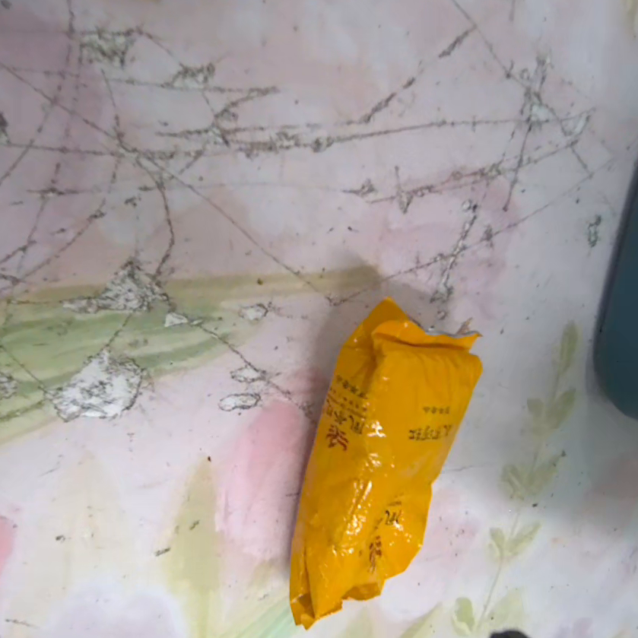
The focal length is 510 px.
The longest visible dimension of the yellow packet is 10.3 centimetres.
